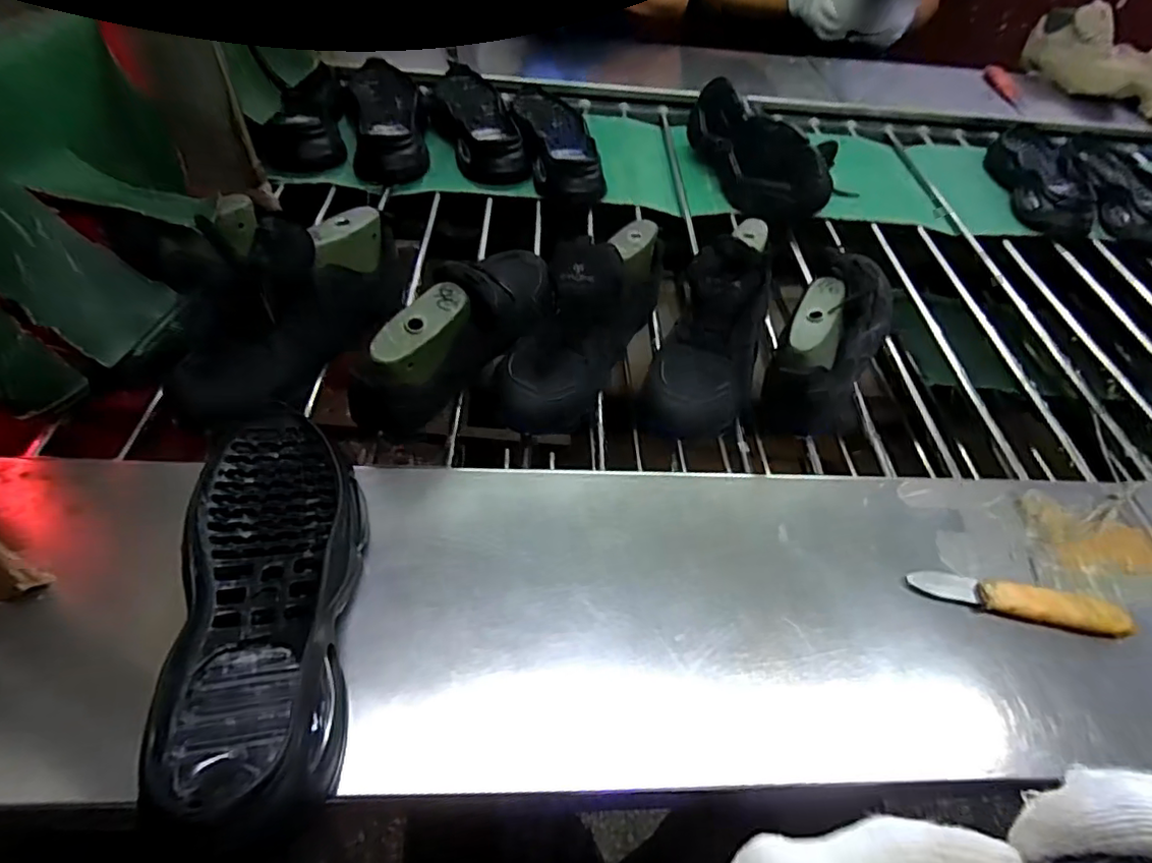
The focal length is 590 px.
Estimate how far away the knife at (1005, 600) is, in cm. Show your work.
Opposite edges: (904, 578), (1134, 623)
True span parallel to the image plane ≈ 17.7 cm
Span in the image = √((1134 − 904)² + (623 − 578)²) = 234 px
Distance from the camera = focal length × true span ÷ span in the image = 590 × 17.7 ÷ 234 = 44.6 cm
